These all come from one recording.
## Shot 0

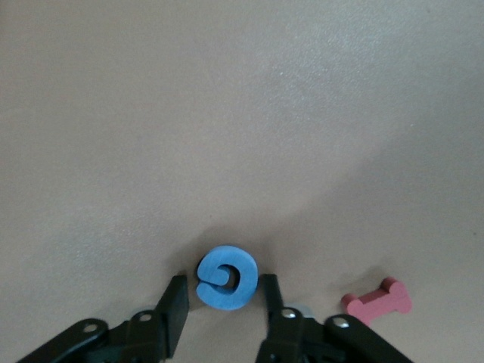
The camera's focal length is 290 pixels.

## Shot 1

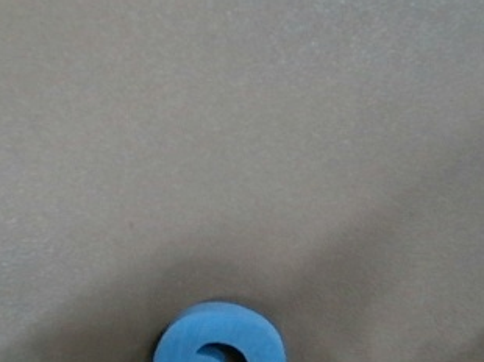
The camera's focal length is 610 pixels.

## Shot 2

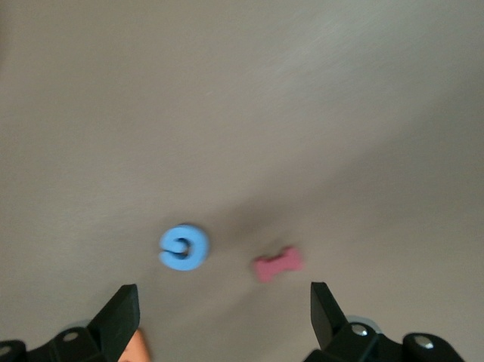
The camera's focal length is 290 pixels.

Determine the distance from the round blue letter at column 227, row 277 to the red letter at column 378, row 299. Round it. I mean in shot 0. 8 centimetres
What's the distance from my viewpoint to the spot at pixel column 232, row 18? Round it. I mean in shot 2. 20 centimetres
